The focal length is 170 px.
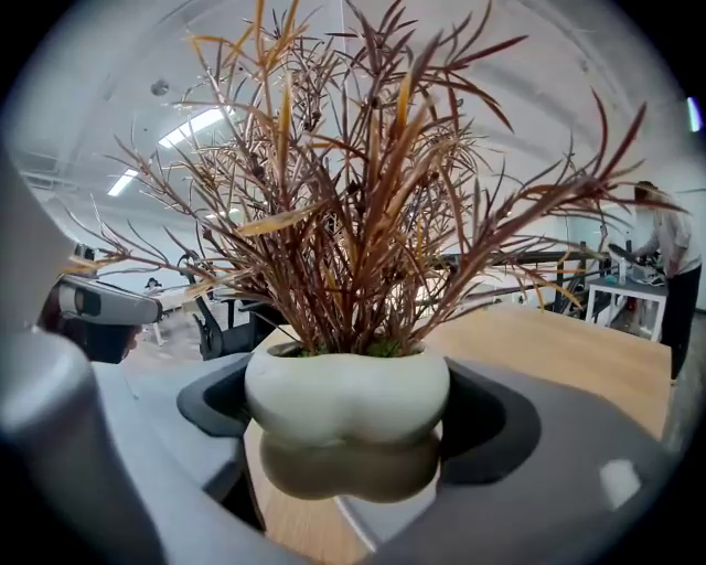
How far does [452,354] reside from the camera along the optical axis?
35.5 cm

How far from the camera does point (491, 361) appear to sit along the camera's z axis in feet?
0.963
